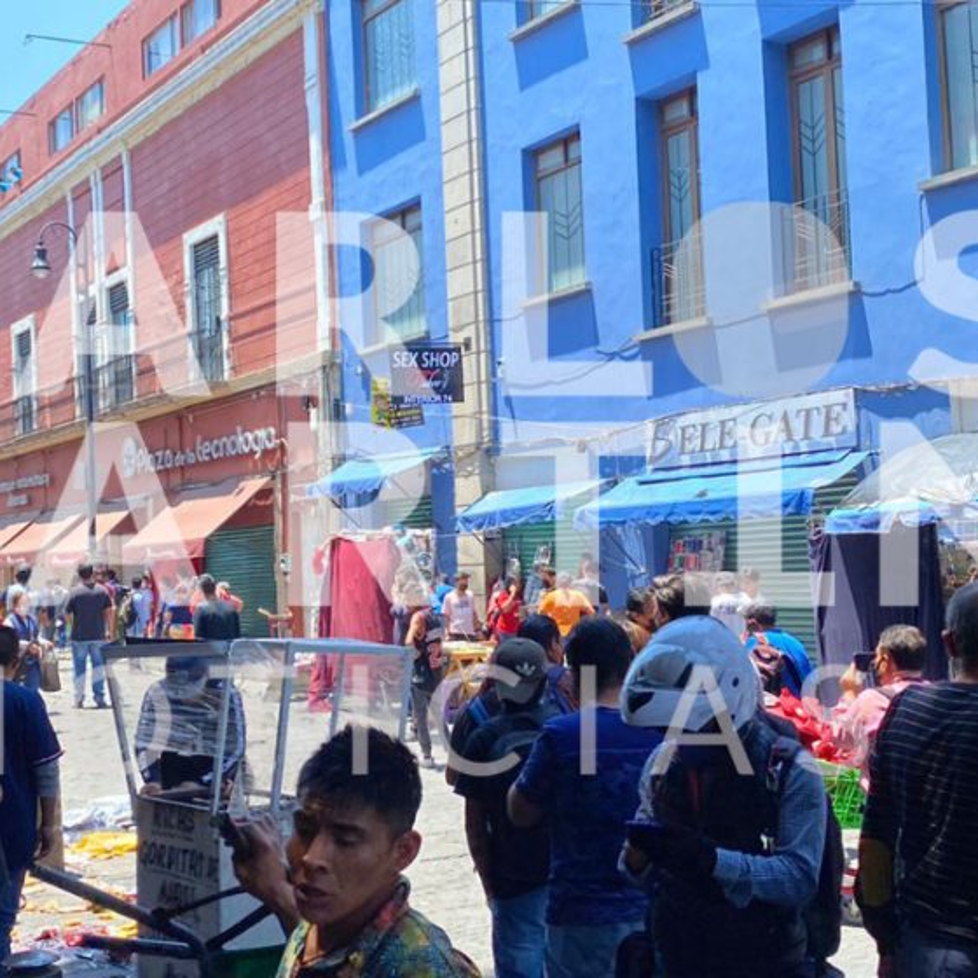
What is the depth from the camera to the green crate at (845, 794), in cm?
802.3
